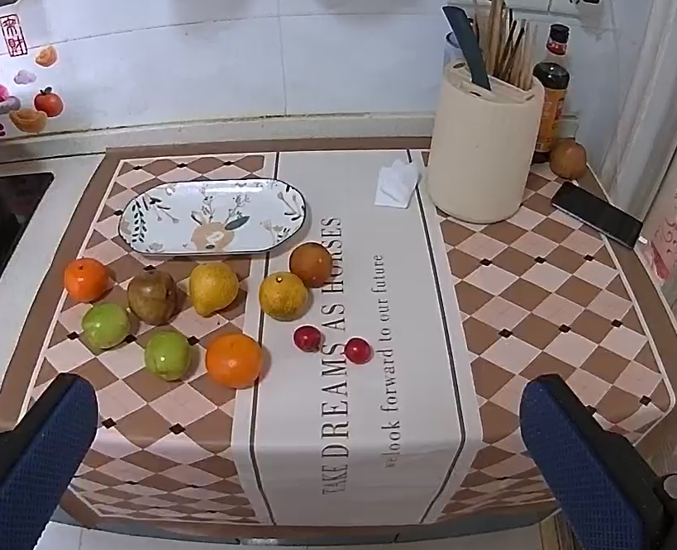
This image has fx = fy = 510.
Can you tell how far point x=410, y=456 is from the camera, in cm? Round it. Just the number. 53
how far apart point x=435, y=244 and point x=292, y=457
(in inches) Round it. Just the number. 14
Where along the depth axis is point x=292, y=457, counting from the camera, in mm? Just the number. 524
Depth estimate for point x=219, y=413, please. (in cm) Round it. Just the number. 54
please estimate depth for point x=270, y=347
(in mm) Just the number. 599
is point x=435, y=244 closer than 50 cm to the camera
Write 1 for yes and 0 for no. 0
